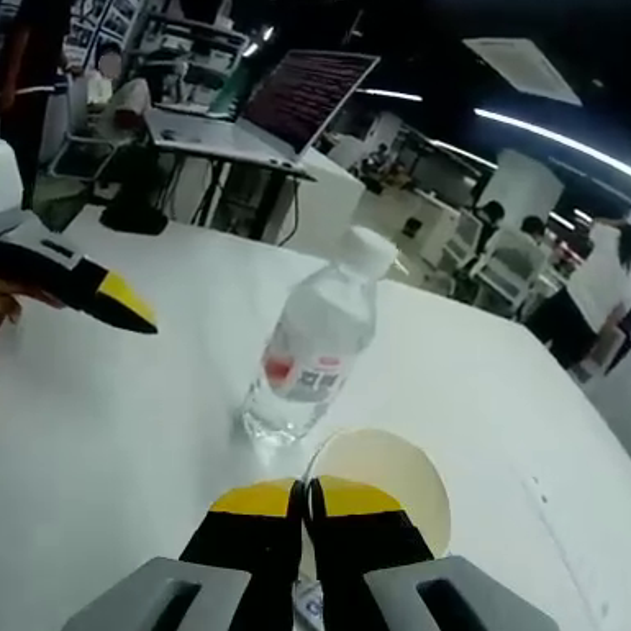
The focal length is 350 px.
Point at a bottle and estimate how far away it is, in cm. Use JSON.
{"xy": [310, 354], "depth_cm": 20.8}
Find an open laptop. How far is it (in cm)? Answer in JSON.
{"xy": [310, 97], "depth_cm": 53.9}
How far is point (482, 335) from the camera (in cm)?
71.4
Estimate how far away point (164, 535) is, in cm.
17.5
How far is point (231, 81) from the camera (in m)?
1.25
